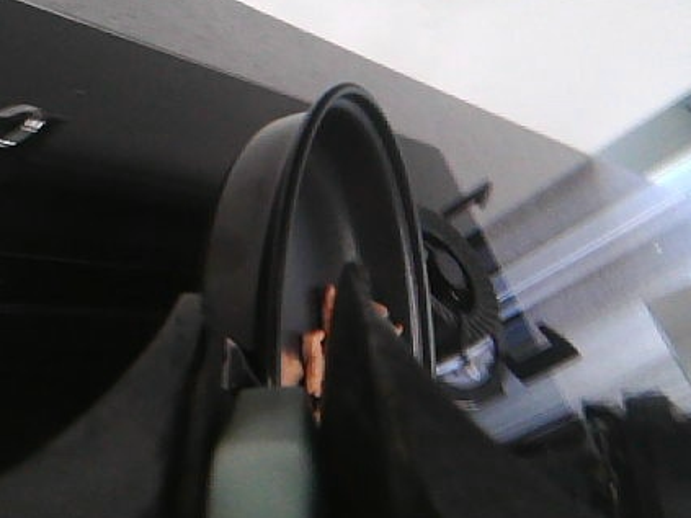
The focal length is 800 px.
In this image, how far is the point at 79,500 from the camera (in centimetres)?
6.6

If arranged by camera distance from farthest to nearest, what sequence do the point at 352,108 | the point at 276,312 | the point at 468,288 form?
the point at 468,288 > the point at 352,108 > the point at 276,312

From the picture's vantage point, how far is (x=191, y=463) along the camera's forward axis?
87 millimetres

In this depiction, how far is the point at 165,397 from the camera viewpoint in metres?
0.089

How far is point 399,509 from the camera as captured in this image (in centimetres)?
7.7

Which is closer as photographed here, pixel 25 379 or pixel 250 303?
pixel 250 303

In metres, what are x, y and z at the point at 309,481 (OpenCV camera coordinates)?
(-0.004, 0.025, 0.095)

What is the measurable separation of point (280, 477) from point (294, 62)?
60.0 cm

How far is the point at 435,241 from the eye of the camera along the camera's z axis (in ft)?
1.906

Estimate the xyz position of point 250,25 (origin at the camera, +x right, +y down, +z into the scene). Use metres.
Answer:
(-0.078, -0.192, 0.641)

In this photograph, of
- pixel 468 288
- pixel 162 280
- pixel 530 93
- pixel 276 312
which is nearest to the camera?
pixel 276 312

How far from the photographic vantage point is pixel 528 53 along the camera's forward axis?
863 mm

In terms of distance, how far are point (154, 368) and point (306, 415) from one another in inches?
0.84

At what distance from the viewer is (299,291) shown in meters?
0.232

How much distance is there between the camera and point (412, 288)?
0.961 ft

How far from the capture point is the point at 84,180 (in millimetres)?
404

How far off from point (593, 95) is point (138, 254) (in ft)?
2.462

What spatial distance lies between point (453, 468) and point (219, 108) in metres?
0.492

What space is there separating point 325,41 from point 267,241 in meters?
0.604

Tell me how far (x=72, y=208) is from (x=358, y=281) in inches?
11.57

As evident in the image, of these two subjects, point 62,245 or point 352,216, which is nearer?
point 352,216

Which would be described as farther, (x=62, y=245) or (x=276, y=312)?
(x=62, y=245)

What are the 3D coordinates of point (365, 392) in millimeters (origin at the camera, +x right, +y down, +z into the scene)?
(2, 16, 100)
